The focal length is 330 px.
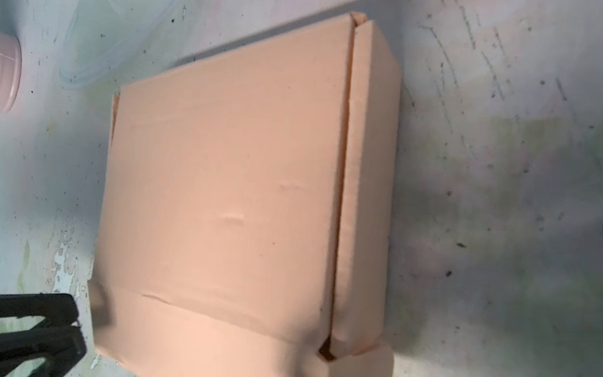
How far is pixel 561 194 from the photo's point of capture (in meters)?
0.11

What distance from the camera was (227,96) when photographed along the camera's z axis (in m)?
0.14

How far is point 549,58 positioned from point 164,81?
0.16m

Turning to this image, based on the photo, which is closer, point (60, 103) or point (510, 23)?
point (510, 23)

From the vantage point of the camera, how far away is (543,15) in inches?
4.84

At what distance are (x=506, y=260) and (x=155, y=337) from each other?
0.481ft

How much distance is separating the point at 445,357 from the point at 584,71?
0.10 metres

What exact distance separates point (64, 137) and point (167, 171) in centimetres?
25.2

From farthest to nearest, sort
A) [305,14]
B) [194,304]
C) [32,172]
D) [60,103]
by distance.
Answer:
[32,172] → [60,103] → [305,14] → [194,304]

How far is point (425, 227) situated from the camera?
0.441 feet

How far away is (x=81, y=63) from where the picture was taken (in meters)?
0.32

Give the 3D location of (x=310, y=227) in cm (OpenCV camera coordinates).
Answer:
(0.3, 1.2, 10.7)

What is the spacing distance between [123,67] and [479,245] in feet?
0.94

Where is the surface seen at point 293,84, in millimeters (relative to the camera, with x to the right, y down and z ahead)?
(-3, -34, 120)

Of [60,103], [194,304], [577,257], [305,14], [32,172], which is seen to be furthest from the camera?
[32,172]

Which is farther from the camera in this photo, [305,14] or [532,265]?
[305,14]

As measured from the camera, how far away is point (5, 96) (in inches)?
15.71

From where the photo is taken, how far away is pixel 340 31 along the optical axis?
11.4 centimetres

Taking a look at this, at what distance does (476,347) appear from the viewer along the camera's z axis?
0.12 meters

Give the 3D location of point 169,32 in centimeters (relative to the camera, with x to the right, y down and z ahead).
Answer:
(-9.7, -10.5, 24.4)

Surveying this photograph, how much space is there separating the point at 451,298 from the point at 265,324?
72 millimetres

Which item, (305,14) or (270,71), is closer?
(270,71)

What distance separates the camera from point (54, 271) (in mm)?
313
